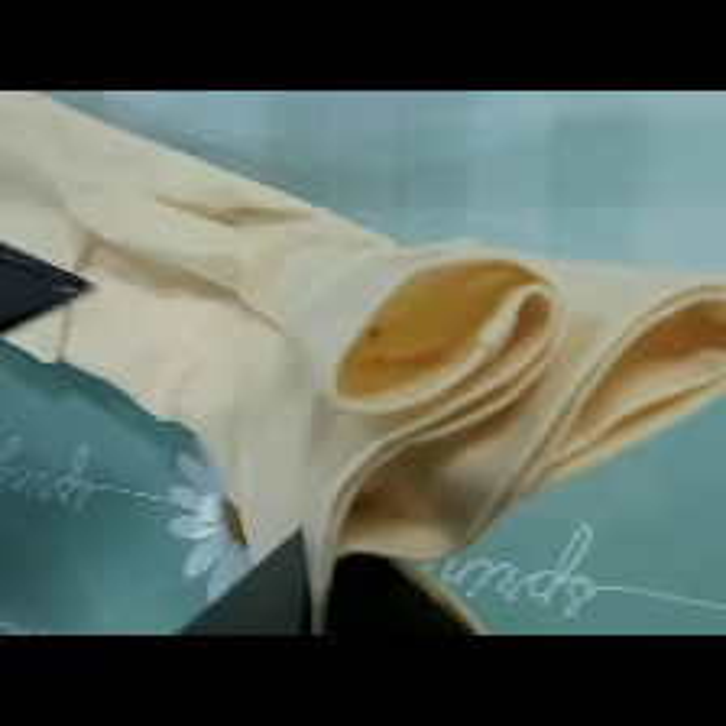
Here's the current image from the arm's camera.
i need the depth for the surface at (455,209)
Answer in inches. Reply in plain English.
The z-distance from the camera to the surface at (455,209) is 14.4 inches.
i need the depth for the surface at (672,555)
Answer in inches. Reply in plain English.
The z-distance from the camera to the surface at (672,555) is 13.0 inches.
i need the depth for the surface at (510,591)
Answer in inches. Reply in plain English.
The z-distance from the camera to the surface at (510,591) is 14.3 inches.
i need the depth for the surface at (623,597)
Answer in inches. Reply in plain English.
The z-distance from the camera to the surface at (623,597) is 13.4 inches.
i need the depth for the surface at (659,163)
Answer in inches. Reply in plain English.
The z-distance from the camera to the surface at (659,163) is 12.6 inches.
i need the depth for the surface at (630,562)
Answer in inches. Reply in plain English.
The z-distance from the camera to the surface at (630,562) is 13.3 inches.
